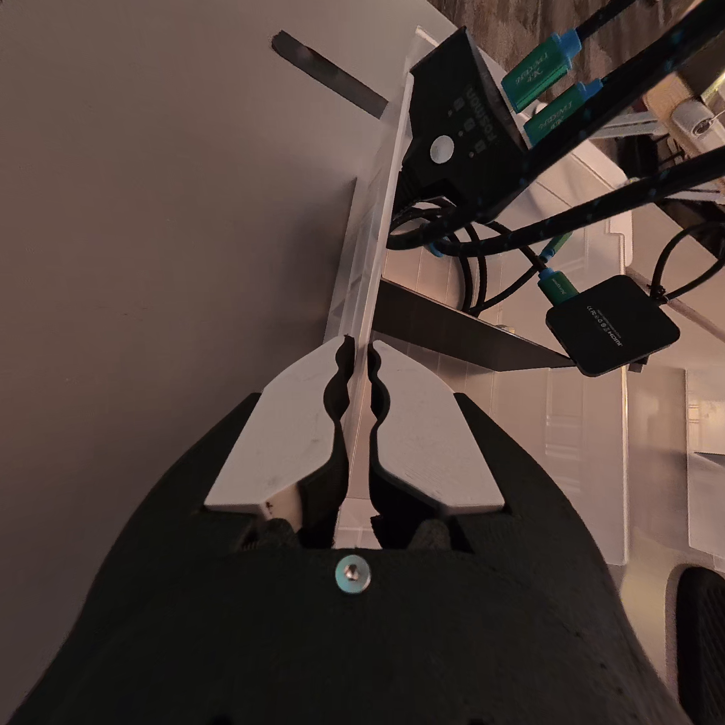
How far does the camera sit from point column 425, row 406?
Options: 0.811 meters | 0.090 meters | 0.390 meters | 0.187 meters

0.090 meters

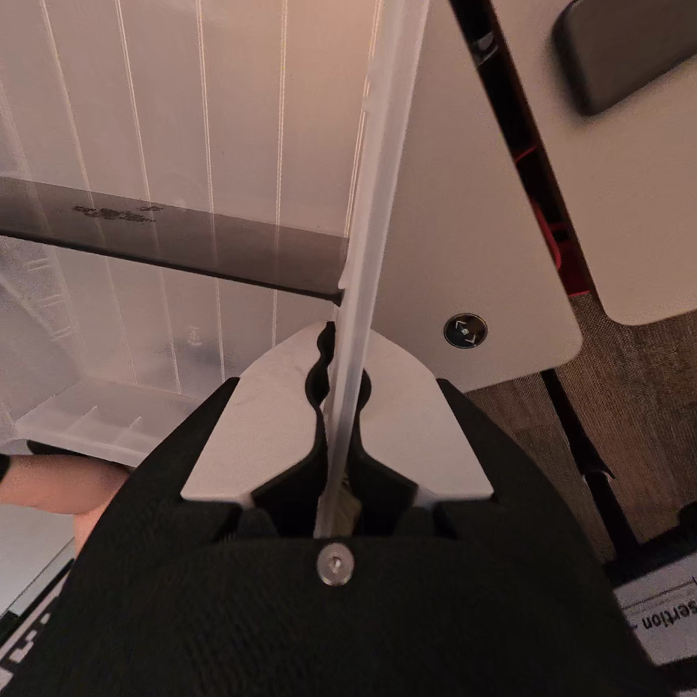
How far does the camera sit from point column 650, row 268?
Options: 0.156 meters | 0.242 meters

0.242 meters

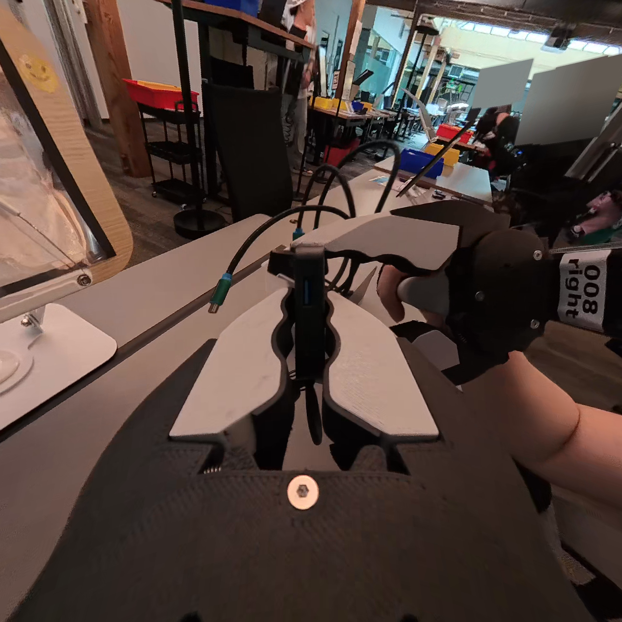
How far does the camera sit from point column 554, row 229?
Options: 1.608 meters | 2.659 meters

1.608 meters

